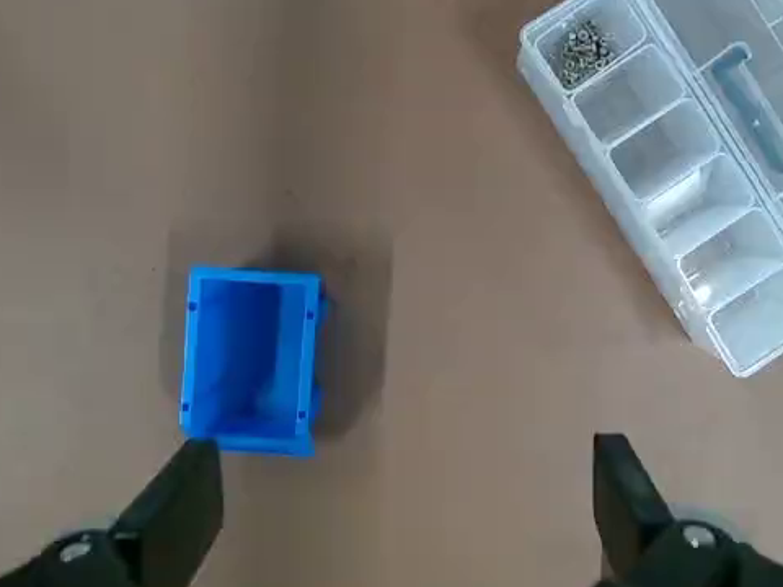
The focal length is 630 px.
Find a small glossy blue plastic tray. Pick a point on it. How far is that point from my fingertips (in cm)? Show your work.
Where the fingertips would meet: at (412, 439), depth ≈ 15.6 cm
Small glossy blue plastic tray: at (255, 320), depth ≈ 62.0 cm
Forward = object depth - fingertip depth = 62.0 - 15.6 = 46.4 cm
Right of the fingertips ≈ -18.0 cm
Down from the fingertips ≈ 4.6 cm
Distance = √(forward² + right² + down²) = √(46.4² + (-18.0)² + 4.6²) = 50.0 cm
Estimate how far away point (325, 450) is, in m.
0.627
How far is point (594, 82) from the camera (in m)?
0.548
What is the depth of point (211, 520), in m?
0.134
